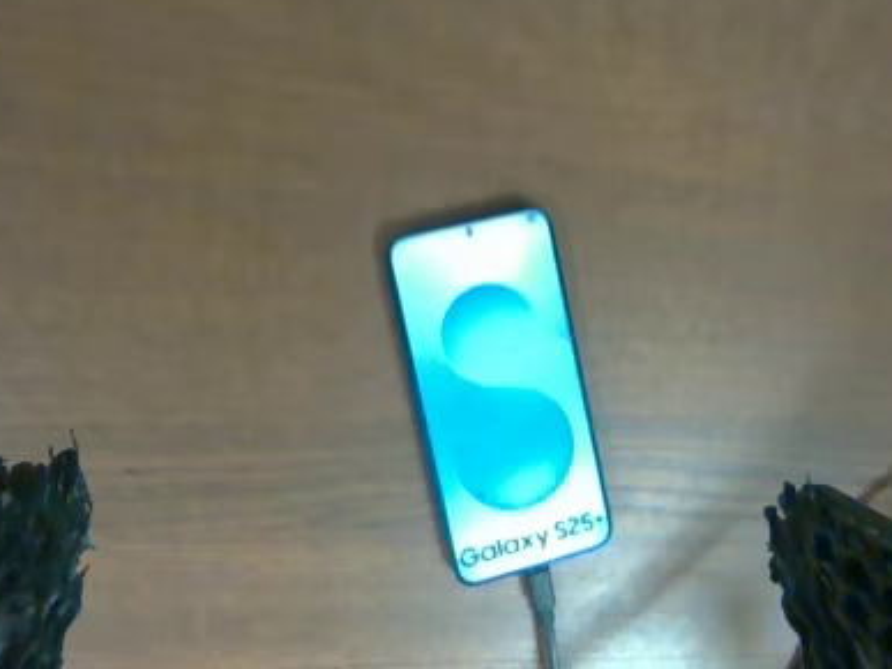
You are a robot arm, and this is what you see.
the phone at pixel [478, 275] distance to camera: 32.8 cm.
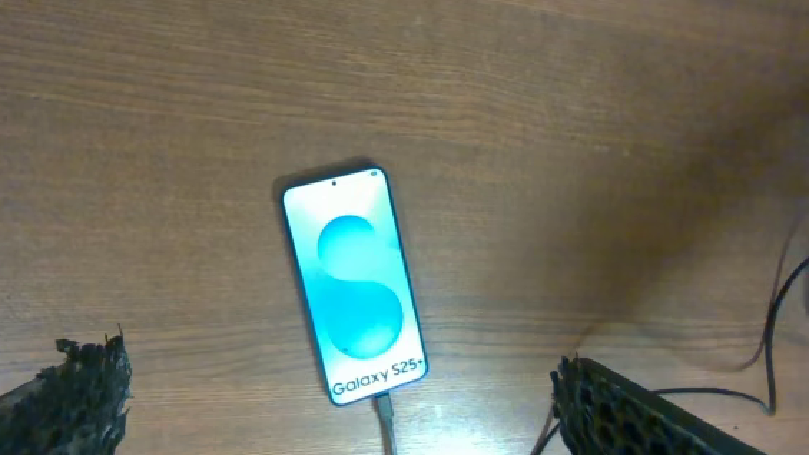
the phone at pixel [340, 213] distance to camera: 31.5 cm.
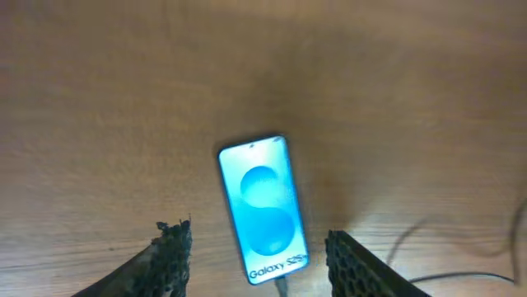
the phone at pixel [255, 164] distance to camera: 28.5 cm.
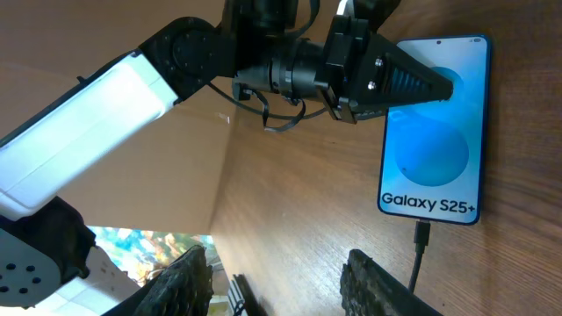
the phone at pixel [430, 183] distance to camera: 24.6 cm.
